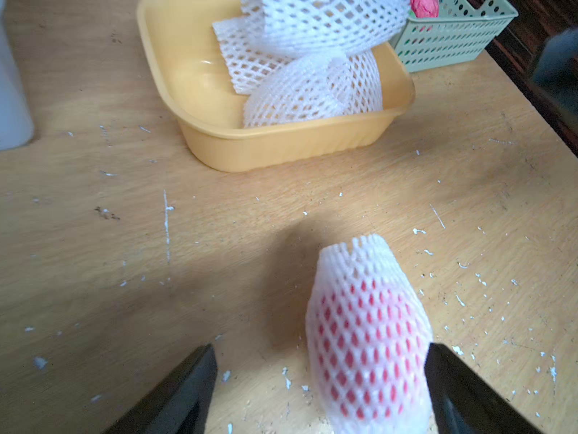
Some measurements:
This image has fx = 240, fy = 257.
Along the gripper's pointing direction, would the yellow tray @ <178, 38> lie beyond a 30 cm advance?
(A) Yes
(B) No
B
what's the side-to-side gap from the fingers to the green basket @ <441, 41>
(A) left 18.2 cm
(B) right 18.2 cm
B
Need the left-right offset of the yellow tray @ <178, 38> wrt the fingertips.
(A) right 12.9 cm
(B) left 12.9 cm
B
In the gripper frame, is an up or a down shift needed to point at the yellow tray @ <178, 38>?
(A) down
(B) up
B
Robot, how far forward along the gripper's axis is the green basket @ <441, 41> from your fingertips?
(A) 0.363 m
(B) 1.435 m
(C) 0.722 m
A
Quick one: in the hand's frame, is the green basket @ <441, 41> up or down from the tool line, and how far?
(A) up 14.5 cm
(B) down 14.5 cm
A
